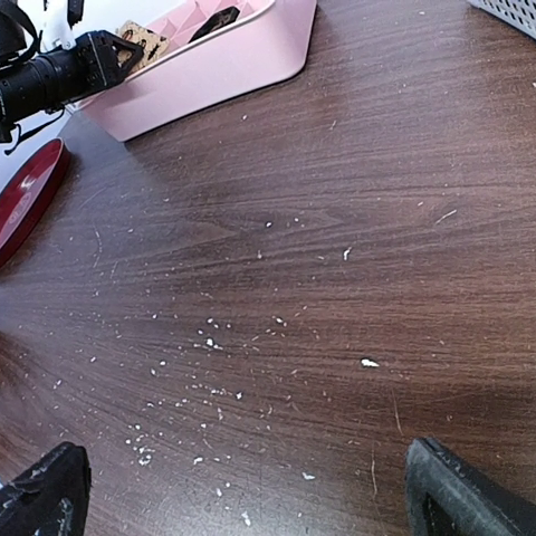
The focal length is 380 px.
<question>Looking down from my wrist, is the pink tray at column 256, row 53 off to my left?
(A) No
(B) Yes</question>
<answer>A</answer>
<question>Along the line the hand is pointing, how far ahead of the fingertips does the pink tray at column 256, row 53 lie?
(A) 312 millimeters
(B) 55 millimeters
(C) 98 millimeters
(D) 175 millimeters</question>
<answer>A</answer>
